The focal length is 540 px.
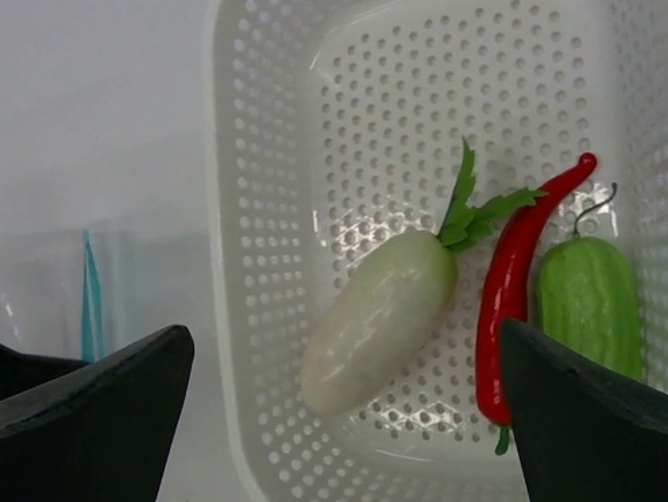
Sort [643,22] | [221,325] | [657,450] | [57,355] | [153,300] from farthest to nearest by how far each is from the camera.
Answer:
[57,355]
[153,300]
[221,325]
[643,22]
[657,450]

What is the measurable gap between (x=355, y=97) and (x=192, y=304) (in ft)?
0.642

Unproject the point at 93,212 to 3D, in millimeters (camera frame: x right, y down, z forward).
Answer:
(-198, -32, 449)

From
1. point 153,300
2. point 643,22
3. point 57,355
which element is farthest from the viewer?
point 57,355

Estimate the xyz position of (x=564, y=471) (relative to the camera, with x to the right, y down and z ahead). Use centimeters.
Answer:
(4.4, 4.2, 9.8)

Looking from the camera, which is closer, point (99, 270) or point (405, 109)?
point (405, 109)

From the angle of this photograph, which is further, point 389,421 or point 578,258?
point 389,421

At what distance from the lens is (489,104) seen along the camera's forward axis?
0.320 metres

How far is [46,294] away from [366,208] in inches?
11.91

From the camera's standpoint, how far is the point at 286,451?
12.47 inches

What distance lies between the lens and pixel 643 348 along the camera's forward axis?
26.9 cm

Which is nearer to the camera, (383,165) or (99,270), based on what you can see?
(383,165)

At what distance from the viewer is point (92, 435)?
97 millimetres

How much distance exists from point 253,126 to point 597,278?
0.212m

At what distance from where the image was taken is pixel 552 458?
0.105 m

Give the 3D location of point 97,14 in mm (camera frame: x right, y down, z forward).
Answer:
(-193, -193, 447)

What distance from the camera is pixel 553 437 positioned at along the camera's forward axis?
0.104 m

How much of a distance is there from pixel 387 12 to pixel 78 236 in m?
0.307

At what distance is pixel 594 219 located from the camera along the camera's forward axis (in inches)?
11.63

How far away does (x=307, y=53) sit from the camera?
1.180 ft

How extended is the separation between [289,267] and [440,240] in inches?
4.16

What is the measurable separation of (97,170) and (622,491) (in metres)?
0.452

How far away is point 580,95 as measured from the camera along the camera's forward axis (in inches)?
11.75
